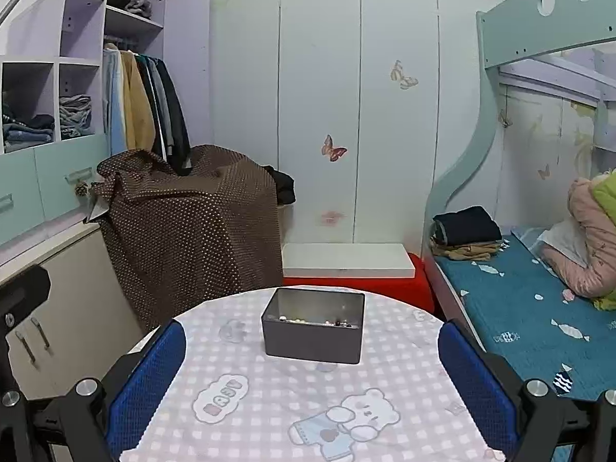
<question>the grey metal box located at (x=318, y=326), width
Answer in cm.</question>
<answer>~14.1 centimeters</answer>
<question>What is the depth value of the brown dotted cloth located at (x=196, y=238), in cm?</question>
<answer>~87.4 centimeters</answer>
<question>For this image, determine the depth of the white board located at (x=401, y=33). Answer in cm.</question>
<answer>~127.3 centimeters</answer>
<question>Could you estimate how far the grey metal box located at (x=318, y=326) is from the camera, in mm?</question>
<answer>~417 millimeters</answer>
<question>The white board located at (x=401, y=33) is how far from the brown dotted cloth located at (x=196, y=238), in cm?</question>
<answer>~132.2 centimeters</answer>
